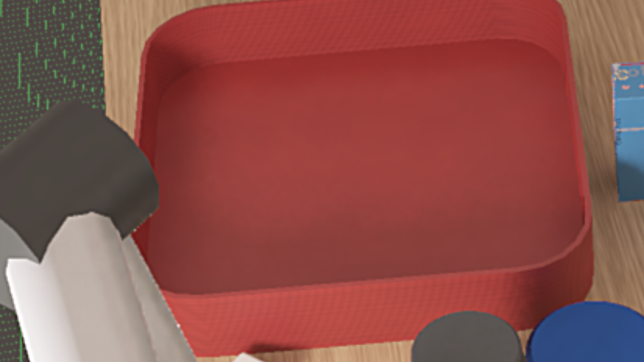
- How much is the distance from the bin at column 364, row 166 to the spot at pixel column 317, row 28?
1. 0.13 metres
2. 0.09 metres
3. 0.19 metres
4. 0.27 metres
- 1
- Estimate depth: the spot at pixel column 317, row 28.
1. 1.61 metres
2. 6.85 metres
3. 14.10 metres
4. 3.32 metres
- 1
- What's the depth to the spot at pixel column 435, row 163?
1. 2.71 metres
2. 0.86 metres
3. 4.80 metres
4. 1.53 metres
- 4
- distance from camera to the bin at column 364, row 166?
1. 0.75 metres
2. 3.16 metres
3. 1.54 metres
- 3
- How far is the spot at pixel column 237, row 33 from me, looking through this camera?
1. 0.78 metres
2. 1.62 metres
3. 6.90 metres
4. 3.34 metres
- 2
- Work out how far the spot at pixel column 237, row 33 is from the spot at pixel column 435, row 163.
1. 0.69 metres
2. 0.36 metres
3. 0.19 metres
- 3
